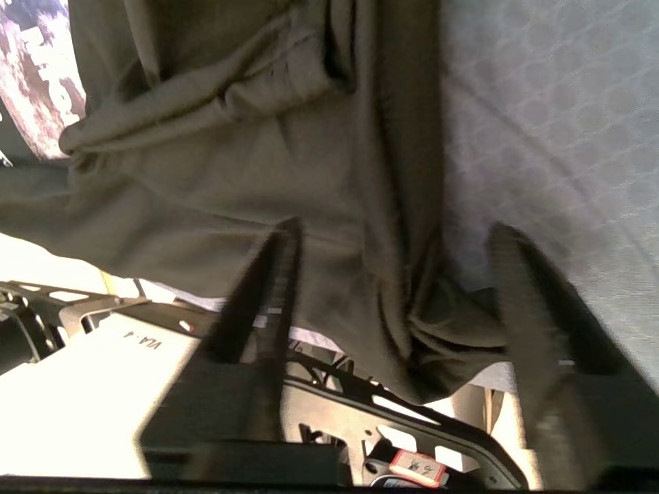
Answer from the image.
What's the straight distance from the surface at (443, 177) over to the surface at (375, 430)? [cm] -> 28.5cm.
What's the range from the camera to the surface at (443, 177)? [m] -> 0.112m.
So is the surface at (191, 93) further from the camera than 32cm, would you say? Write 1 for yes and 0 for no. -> 0
